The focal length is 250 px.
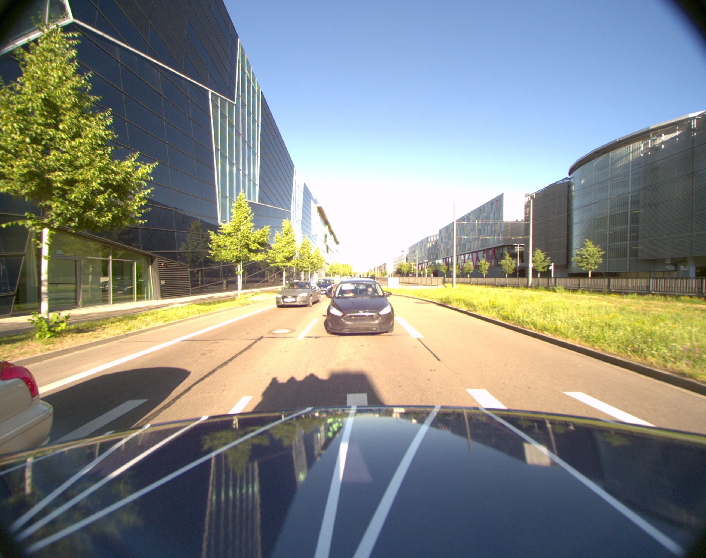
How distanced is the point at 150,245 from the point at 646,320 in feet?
75.2

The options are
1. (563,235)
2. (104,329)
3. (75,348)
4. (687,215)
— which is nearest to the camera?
(75,348)

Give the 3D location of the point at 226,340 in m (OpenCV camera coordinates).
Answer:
(-3.54, 1.61, 6.85)

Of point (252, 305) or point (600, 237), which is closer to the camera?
point (252, 305)

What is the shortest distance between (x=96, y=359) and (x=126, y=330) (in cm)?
254

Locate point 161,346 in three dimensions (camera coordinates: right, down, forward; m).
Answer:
(-4.99, 1.67, 6.40)

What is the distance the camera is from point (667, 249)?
37.9 meters

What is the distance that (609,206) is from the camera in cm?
4392

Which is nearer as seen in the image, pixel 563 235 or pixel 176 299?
pixel 176 299

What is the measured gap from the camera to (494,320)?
342 inches

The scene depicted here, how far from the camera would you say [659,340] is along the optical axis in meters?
5.77

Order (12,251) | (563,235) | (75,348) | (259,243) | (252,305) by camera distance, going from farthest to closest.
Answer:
(563,235)
(259,243)
(252,305)
(12,251)
(75,348)

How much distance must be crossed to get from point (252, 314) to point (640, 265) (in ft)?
194

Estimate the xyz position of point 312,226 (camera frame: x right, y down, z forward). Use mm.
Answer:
(-11140, -14904, 66608)

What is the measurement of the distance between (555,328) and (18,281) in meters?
17.3

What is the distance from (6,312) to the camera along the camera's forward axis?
8411 mm

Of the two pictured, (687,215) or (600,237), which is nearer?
(687,215)

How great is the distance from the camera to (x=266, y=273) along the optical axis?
32586mm

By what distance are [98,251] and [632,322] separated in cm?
2746

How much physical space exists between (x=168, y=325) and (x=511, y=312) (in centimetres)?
1289

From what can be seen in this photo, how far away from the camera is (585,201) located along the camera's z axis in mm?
48490

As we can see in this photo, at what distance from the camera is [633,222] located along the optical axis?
4101cm

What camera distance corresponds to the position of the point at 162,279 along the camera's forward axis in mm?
15312
